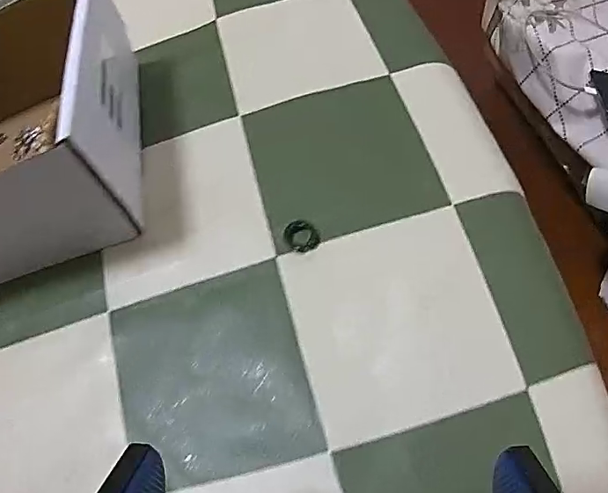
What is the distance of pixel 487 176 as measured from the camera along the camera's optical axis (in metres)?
0.226

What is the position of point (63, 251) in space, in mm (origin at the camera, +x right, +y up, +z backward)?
(-109, 0, -231)

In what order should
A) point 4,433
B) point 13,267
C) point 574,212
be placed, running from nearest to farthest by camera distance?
point 4,433 < point 13,267 < point 574,212

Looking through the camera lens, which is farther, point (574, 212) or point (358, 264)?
point (574, 212)

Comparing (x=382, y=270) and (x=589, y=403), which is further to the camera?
(x=382, y=270)

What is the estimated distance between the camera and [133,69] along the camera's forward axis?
0.274 metres

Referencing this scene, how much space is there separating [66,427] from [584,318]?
2.047 feet

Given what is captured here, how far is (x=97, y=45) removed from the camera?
0.717 feet

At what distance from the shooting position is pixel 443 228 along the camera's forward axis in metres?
0.217

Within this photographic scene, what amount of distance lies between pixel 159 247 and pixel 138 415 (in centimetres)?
7.3

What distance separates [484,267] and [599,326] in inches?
20.40

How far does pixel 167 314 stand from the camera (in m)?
0.218

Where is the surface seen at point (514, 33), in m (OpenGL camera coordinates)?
(0.250, 0.265, -0.592)

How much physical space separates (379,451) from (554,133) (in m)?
0.544

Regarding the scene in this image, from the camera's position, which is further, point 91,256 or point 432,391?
point 91,256

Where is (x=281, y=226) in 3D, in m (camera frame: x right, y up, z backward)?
(-0.010, 0.009, -0.229)

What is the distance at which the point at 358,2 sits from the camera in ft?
0.949

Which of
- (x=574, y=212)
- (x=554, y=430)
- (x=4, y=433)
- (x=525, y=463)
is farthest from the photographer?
(x=574, y=212)

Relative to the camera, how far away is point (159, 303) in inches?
8.71

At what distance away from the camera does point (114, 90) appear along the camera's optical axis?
235mm

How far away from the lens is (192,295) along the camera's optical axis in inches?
8.67

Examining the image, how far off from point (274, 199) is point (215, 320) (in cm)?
5.9

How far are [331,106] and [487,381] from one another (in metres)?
0.145
